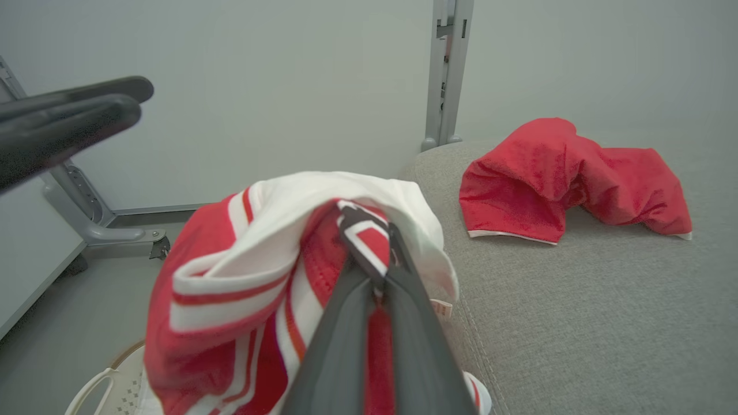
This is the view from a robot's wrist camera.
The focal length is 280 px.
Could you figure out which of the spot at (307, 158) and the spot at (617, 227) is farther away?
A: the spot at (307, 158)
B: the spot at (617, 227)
A
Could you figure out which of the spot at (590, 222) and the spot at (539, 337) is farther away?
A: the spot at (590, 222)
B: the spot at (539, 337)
A
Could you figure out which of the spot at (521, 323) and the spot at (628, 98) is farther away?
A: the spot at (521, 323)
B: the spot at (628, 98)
B
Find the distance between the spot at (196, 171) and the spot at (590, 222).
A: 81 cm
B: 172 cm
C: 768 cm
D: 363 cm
A
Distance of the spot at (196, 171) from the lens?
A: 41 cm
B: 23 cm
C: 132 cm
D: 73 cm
D
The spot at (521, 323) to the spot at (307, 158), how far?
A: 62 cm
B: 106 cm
A
